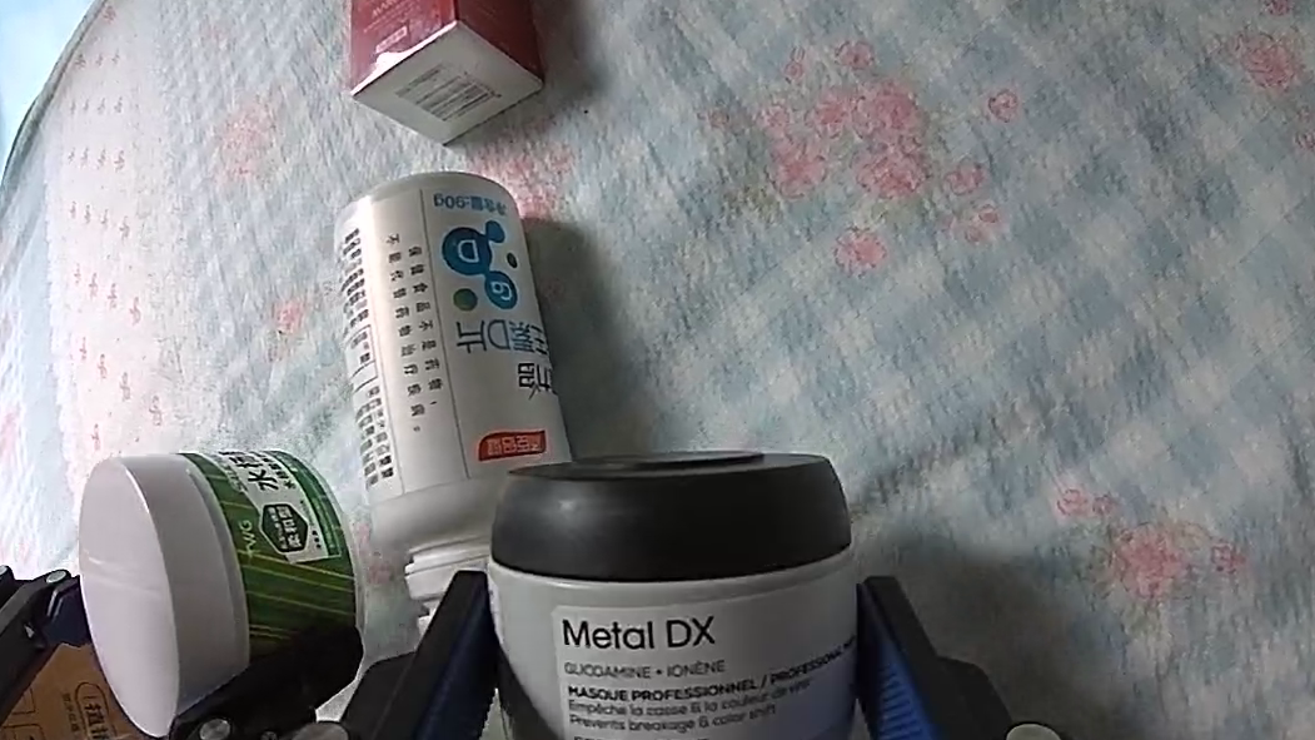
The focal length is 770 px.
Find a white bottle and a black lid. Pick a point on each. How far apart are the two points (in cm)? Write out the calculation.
White bottle: at (451, 352), depth ≈ 16.2 cm
Black lid: at (680, 516), depth ≈ 9.0 cm
Offset across the image ≈ 5.4 cm
Depth offset = 16.2 − 9.0 = 7.2 cm
Distance = √(offset across the image² + depth offset²) = √(5.4² + 7.2²) = 9.0 cm
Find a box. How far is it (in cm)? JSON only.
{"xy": [443, 41], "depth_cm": 18.1}
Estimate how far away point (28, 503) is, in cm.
38.1
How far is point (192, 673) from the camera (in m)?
0.134
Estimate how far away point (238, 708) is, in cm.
13.7
